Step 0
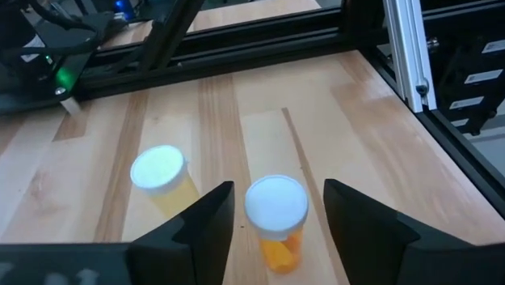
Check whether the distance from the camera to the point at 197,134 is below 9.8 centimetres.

No

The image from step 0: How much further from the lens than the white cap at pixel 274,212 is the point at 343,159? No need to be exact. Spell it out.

Nine centimetres

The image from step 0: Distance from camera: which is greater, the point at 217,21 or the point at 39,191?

The point at 217,21

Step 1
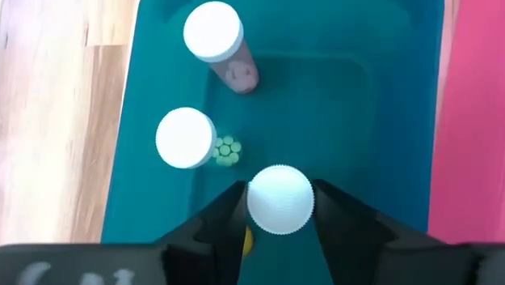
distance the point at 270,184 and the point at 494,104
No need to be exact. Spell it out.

Fourteen centimetres

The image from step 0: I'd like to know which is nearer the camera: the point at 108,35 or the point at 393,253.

The point at 393,253

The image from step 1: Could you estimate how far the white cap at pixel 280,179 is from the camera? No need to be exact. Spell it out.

Ten centimetres

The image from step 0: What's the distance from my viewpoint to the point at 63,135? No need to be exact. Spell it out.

Twenty-five centimetres

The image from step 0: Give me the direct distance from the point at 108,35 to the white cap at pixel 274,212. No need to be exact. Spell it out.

Thirty-nine centimetres

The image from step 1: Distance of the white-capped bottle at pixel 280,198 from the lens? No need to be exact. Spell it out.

Ten centimetres

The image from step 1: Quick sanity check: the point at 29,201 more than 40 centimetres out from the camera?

No

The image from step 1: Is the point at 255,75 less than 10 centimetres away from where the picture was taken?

No

